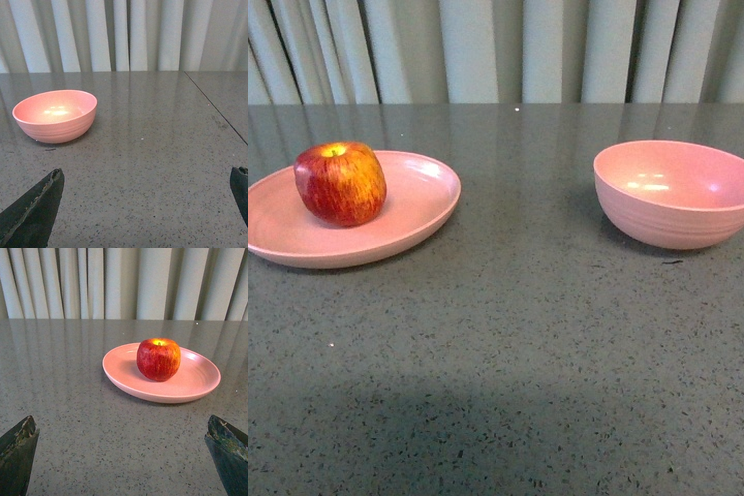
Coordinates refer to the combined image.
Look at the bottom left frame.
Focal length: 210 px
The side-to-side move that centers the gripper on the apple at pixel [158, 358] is 8 cm to the right.
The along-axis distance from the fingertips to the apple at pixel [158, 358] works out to 21 cm.
